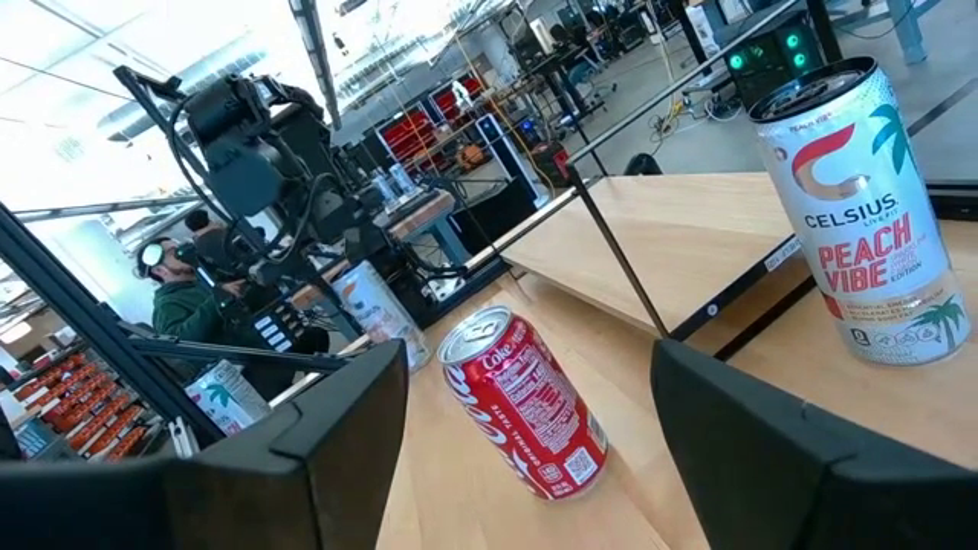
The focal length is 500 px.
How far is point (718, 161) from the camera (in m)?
3.112
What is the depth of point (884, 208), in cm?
23.0
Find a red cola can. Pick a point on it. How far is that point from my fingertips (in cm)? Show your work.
Where the fingertips would meet: pixel (536, 359), depth ≈ 10.9 cm
Red cola can: pixel (526, 405), depth ≈ 29.2 cm
Forward = object depth - fingertip depth = 29.2 - 10.9 = 18.3 cm
Right of the fingertips ≈ 1.2 cm
Down from the fingertips ≈ 5.8 cm
Distance = √(forward² + right² + down²) = √(18.3² + 1.2² + 5.8²) = 19.2 cm
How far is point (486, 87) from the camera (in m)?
4.473
